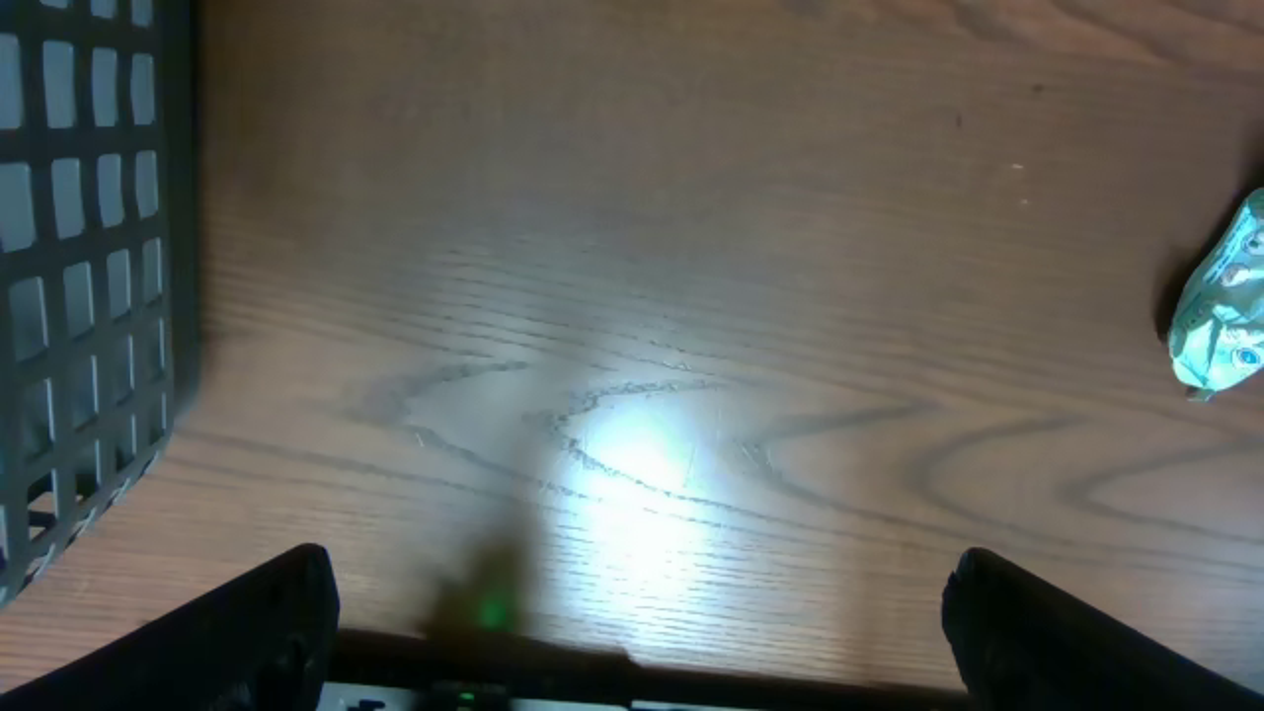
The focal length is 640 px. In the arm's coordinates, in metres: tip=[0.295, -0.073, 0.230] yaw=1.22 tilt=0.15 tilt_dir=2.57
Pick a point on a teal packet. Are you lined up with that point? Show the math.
Teal packet: at (1217, 324)
Where the gripper would land: (619, 276)
Gap right in the picture ≈ 0.283 m
Gap up in the picture ≈ -0.013 m
Picture right, in the arm's axes = (cos(yaw), sin(yaw)) = (cos(1.22), sin(1.22)) = (0.344, 0.939)
Picture up, in the arm's axes = (-sin(yaw), cos(yaw)) = (-0.939, 0.344)
Move = gap right × picture right + gap up × picture up = 0.283 × (0.344, 0.939) + (-0.013) × (-0.939, 0.344) = (0.110, 0.261) m
Target = tip + move = (0.295, -0.073) + (0.110, 0.261) = (0.405, 0.188) m
Distance to move = √(0.110² + 0.261²) = 0.283 m
Lined up (within 0.02 m)? 0.283 ≥ 0.02, so no
